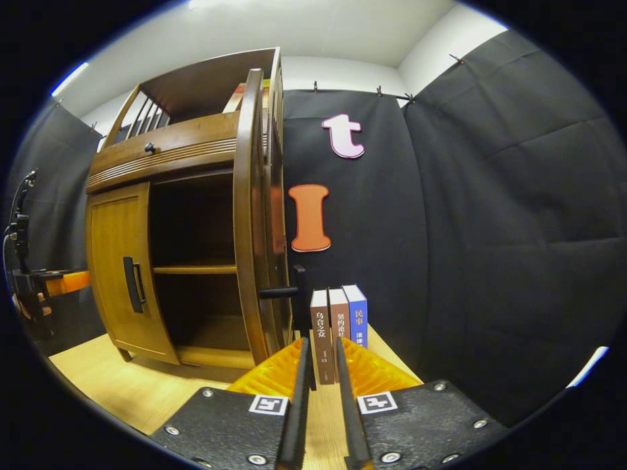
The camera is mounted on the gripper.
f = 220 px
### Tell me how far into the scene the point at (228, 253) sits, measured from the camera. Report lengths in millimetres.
Approx. 755 millimetres.

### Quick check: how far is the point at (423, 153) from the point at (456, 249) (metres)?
Approx. 0.568 metres.

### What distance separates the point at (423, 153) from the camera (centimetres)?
Approx. 93.5 centimetres.

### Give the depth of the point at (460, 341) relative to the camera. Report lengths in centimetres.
Approx. 67.0 centimetres.

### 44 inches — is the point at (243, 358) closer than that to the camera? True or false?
True.

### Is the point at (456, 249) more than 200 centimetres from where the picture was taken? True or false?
False.

